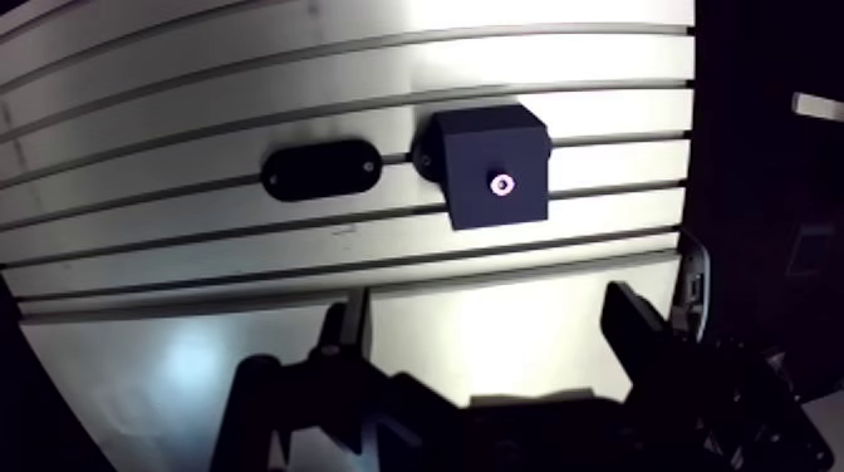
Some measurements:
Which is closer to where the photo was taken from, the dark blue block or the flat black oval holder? The dark blue block.
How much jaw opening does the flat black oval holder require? 4.7 centimeters.
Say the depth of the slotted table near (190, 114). 37.9 centimeters.
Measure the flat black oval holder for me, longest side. 10.7 centimeters.
